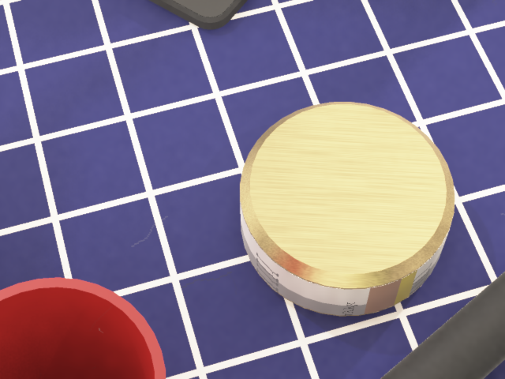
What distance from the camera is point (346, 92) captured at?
1.474 ft

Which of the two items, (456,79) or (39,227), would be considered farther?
(456,79)

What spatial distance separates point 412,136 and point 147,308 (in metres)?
0.127

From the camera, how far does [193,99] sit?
0.448 meters

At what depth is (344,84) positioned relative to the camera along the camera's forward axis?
45.2 centimetres

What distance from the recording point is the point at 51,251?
1.344 feet

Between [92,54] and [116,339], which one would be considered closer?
[116,339]

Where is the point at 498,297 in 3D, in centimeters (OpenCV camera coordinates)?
(9.3, 4.1, 37.2)

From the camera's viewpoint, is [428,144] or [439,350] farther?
[428,144]

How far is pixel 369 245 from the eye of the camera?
371mm

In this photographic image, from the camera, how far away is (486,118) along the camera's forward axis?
442mm

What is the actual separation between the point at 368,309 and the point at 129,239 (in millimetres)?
104

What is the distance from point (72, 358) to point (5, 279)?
0.097 metres

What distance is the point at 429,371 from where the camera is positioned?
356mm

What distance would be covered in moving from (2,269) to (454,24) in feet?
0.781

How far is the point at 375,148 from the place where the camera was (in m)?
0.393

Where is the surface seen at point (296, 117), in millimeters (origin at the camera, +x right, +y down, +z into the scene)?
(18, -30, 401)
